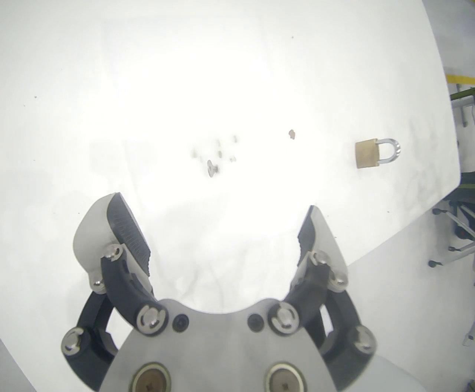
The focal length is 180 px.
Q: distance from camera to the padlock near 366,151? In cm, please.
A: 27.9
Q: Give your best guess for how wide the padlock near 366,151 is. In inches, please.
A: 1.6
